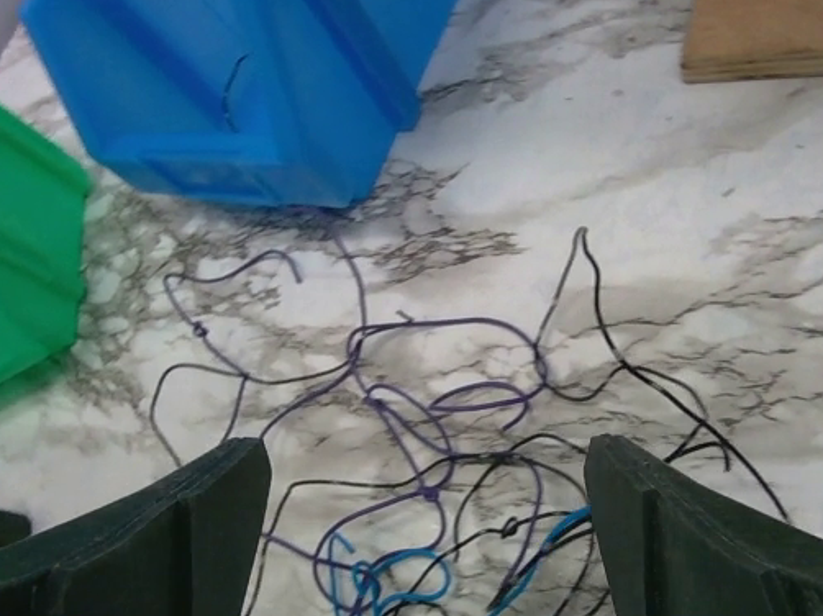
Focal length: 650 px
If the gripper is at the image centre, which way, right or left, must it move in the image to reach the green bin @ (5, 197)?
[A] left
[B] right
[A]

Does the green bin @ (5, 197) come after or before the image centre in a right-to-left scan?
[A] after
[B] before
[A]

